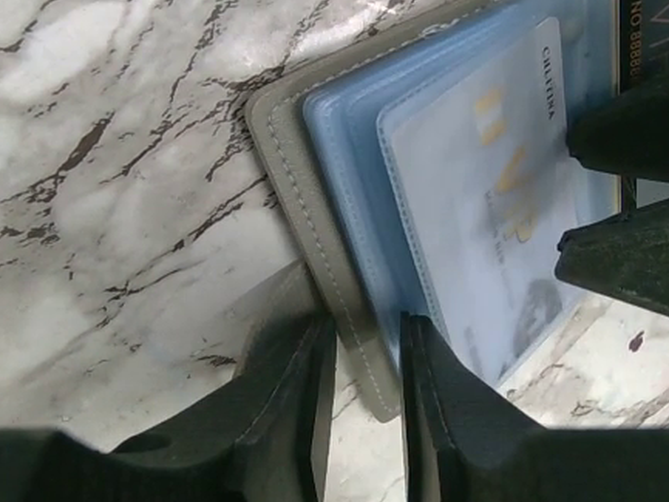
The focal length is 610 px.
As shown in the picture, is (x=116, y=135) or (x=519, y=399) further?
(x=519, y=399)

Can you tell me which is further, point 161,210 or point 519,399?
point 519,399

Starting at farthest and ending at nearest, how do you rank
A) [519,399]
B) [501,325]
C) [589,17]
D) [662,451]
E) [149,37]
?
[519,399] > [501,325] > [589,17] > [149,37] > [662,451]

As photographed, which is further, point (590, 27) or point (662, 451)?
point (590, 27)

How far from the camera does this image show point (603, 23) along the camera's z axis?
5.28 inches

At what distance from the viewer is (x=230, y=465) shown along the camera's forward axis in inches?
2.56

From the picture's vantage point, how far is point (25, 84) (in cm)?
10.4

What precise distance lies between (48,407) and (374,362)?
77 mm

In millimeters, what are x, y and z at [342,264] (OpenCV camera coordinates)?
(2, 3, 144)

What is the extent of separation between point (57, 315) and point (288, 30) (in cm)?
7.2

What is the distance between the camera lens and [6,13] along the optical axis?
0.323ft

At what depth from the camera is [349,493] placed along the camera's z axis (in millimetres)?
192

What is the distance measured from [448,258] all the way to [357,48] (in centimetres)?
5.3

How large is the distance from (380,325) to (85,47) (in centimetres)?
8.9

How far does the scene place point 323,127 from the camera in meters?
0.121

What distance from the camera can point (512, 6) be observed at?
0.418ft

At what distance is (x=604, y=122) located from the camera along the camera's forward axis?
0.462ft

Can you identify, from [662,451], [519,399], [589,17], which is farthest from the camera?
[519,399]

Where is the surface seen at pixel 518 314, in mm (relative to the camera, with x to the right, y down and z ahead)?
(51, 18, 165)

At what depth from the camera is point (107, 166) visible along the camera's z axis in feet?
0.379

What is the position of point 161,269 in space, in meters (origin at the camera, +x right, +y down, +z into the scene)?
(-0.036, 0.004, 0.130)

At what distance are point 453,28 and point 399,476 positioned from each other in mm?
142

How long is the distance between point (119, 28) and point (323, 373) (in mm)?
80
